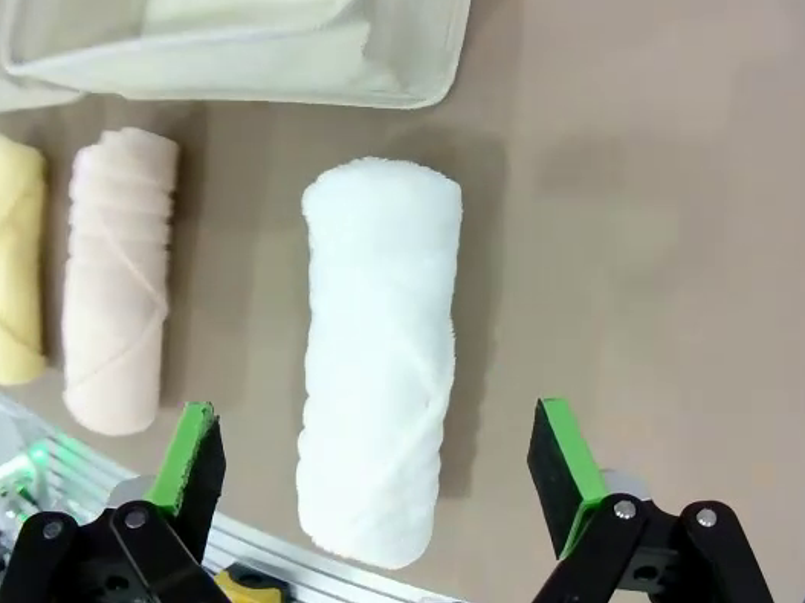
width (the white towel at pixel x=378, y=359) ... 7.7 centimeters
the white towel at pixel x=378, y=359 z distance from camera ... 26.1 centimeters
